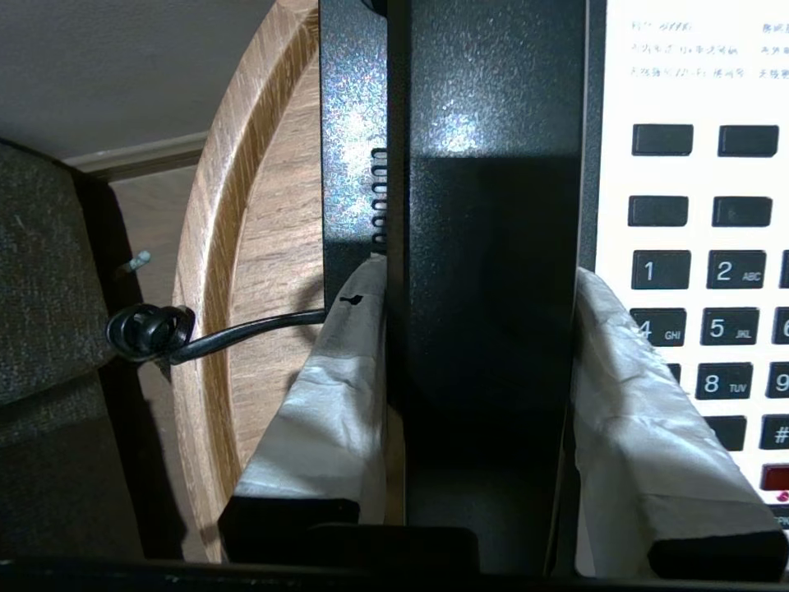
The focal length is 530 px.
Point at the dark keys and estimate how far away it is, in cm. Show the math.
Pixel: (727, 329)
Opposite edges: (703, 326), (757, 326)
Span in the image = 757 - 703 = 54 px
Actual span ≈ 1.5 cm
Distance from the camera = focal length × actual span / span in the image = 530 × 1.5 / 54 = 14.7 cm
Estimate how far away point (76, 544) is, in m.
0.54
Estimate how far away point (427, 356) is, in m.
0.10
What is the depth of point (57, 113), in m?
0.55
